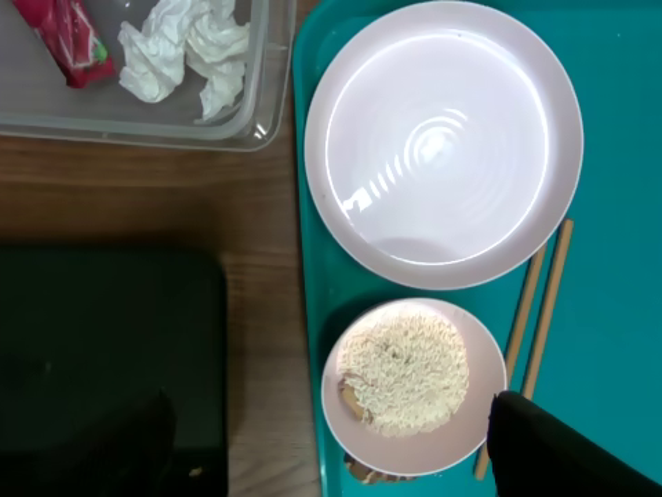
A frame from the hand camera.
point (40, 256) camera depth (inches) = 11.8
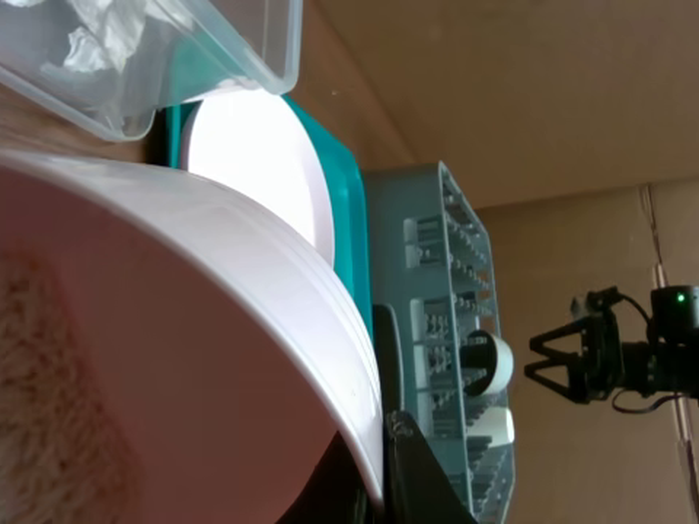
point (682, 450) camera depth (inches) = 36.7
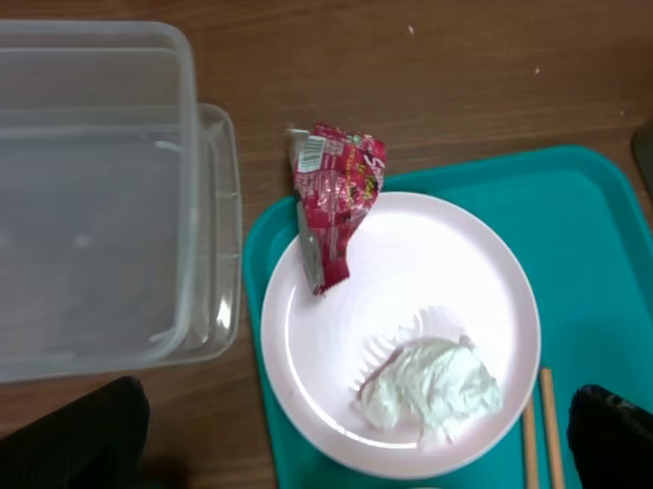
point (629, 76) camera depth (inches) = 14.8
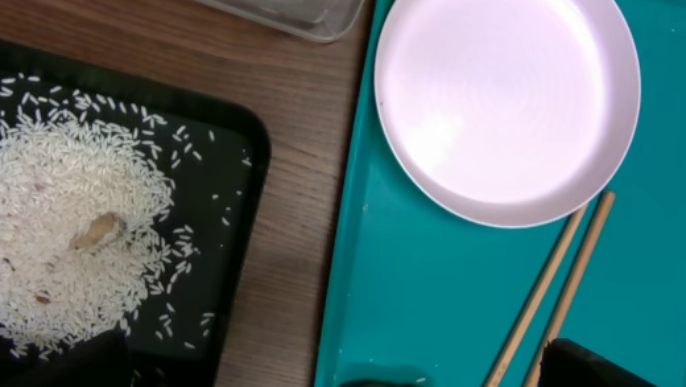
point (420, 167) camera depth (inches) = 11.2
